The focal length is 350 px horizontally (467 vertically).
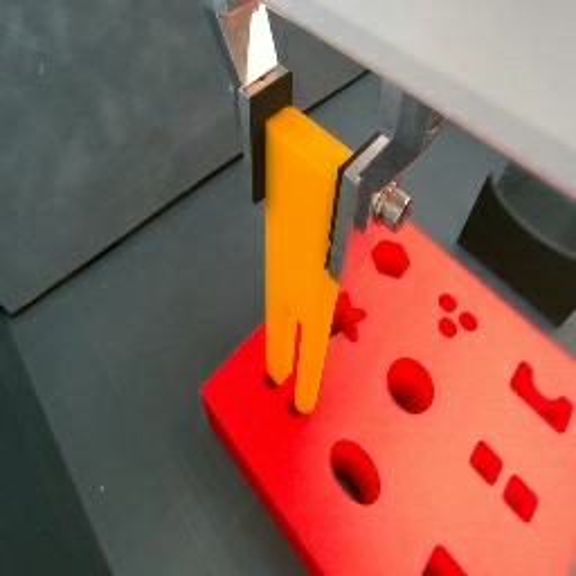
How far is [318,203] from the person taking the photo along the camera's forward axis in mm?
137

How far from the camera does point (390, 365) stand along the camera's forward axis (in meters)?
0.276

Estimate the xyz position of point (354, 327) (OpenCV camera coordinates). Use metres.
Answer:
(0.063, 0.024, 0.304)

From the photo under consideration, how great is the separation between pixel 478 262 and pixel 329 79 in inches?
11.43

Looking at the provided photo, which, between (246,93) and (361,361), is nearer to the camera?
(246,93)

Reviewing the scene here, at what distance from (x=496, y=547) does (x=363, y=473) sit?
0.086 metres

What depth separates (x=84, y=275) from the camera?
1.199 ft

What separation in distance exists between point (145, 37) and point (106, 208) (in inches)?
5.83

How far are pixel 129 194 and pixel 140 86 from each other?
9.0 cm

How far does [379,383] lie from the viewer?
0.878ft

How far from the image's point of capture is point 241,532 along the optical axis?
0.860 feet

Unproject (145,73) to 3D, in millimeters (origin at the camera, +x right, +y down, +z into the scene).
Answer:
(-150, -180, 385)

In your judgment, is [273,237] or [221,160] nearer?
[273,237]

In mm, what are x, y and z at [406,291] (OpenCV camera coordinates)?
(109, 1, 308)

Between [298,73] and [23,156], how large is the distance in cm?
34.0

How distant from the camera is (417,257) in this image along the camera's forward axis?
32.6 centimetres

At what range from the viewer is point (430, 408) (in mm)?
260

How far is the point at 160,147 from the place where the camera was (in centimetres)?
39.9

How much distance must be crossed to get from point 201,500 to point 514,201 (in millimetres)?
426

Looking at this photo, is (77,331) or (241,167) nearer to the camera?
(77,331)

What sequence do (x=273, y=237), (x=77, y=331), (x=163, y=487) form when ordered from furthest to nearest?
1. (x=77, y=331)
2. (x=163, y=487)
3. (x=273, y=237)

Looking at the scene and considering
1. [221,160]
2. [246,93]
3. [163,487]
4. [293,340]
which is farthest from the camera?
[221,160]

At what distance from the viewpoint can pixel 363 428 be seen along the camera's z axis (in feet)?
0.824
